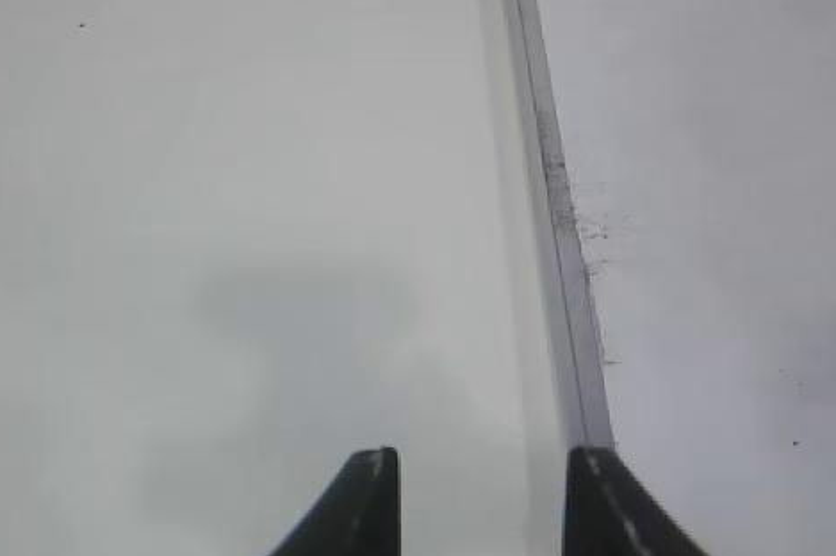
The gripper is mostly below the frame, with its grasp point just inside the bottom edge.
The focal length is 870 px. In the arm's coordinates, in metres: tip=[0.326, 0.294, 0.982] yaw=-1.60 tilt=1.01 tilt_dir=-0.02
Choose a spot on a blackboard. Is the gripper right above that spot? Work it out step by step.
Blackboard: at (786, 237)
Spot straight below the gripper: below the image
Offset right in the image ≈ 0.134 m
Offset up in the image ≈ 0.208 m
Image right, in the arm's axes = (cos(yaw), sin(yaw)) = (cos(-1.60), sin(-1.60)) = (-0.029, -1.000)
Image up, in the arm's axes = (-sin(yaw), cos(yaw)) = (1.000, -0.029)
Move = offset right · image right + offset up · image up = 0.134 · (-0.029, -1.000) + 0.208 · (1.000, -0.029) = (0.204, -0.140) m
Target = tip + move = (0.326, 0.294) + (0.204, -0.140) = (0.530, 0.154) m
Length of the move = √(0.204² + (-0.140)²) = 0.247 m
Lined up (within 0.02 m)? 0.247 ≥ 0.02, so no
